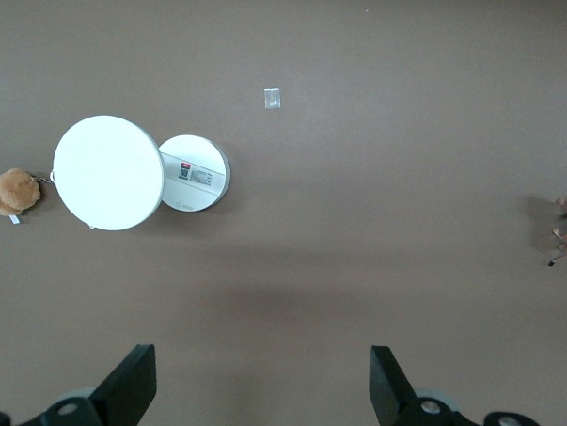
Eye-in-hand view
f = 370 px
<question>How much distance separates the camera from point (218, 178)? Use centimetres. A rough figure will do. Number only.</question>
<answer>56</answer>
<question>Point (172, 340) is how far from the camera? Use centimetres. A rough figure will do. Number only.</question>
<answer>63</answer>
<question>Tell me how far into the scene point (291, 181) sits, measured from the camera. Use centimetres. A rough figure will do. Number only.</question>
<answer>59</answer>
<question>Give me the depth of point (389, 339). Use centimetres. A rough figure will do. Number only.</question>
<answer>61</answer>
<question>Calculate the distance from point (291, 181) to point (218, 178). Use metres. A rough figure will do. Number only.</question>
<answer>0.11</answer>
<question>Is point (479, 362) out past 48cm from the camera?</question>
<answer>Yep.</answer>
